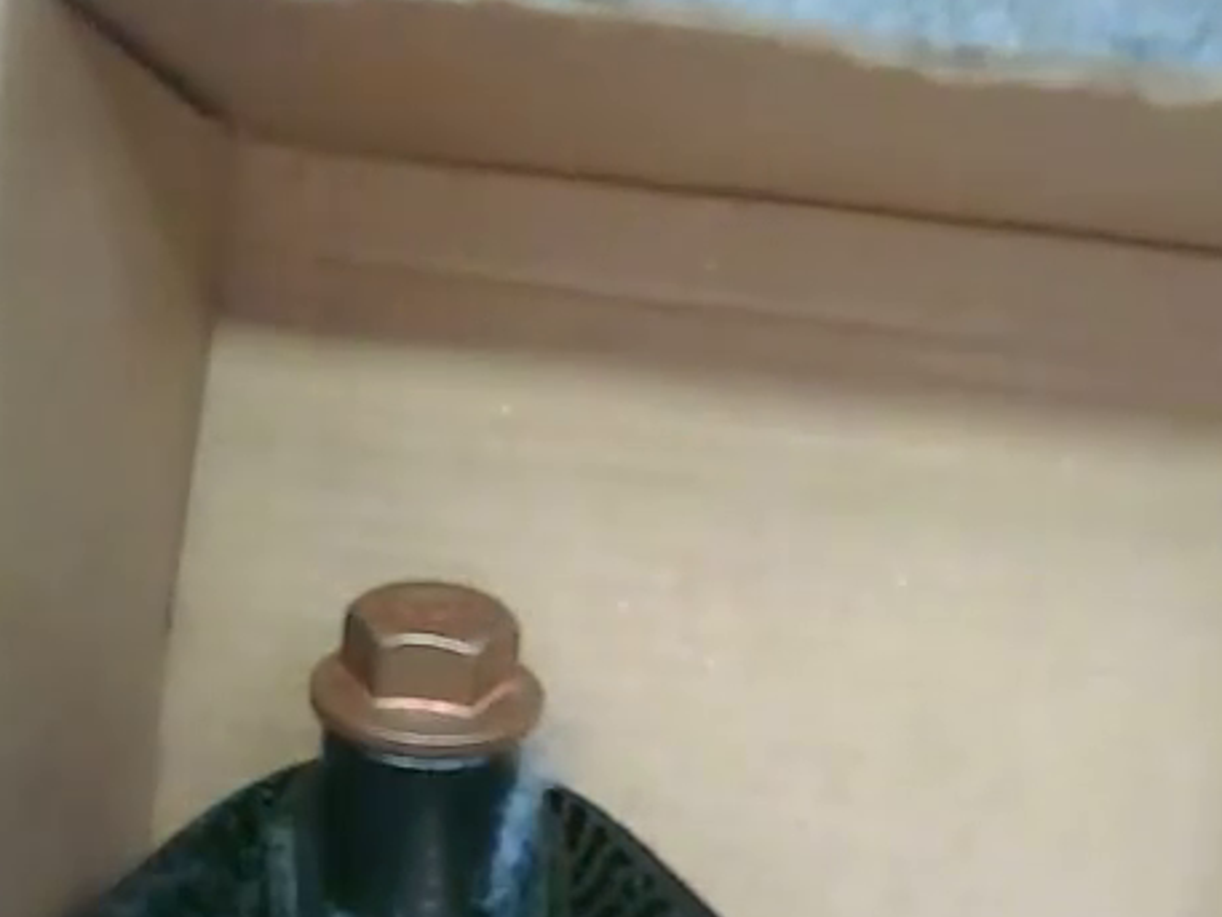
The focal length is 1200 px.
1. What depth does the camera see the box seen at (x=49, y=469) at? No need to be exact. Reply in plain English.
The estimated depth of the box seen at (x=49, y=469) from the camera is 3 in.
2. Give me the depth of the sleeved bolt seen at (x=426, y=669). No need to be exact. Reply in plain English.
The picture puts the sleeved bolt seen at (x=426, y=669) at a depth of 4 in.
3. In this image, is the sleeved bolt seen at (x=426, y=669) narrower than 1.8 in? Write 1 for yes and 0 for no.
1
